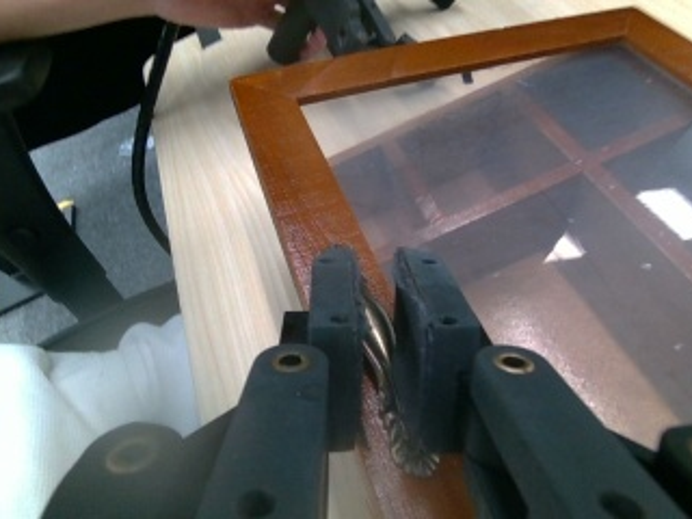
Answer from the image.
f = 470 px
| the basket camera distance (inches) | not in view |
| depth to the metal handle (inches) | 4.0 |
| depth at the spot at [111, 398] (inches) | 12.9 |
| depth reading for the spot at [360, 33] (inches) | 11.3 |
